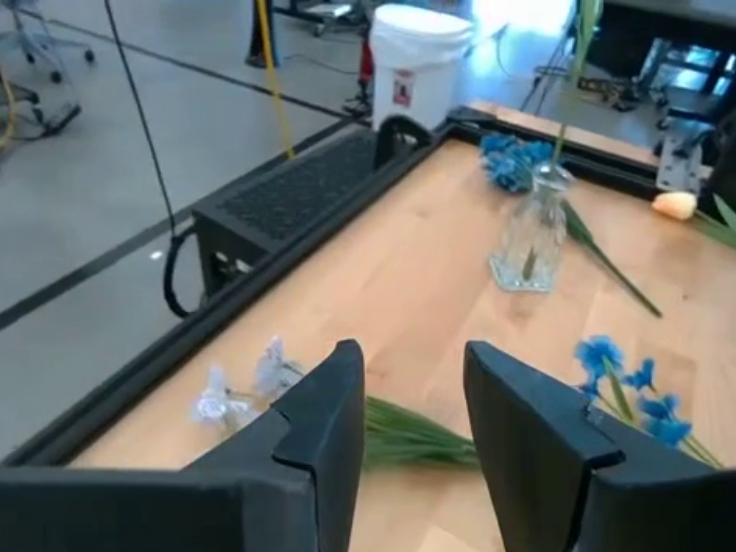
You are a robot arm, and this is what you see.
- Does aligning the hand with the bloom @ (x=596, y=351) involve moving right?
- Yes.
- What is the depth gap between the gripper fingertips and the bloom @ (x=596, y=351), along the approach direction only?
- Something like 28.5 centimeters.
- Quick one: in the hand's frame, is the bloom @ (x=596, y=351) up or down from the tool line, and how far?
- Go 14.2 centimeters down.
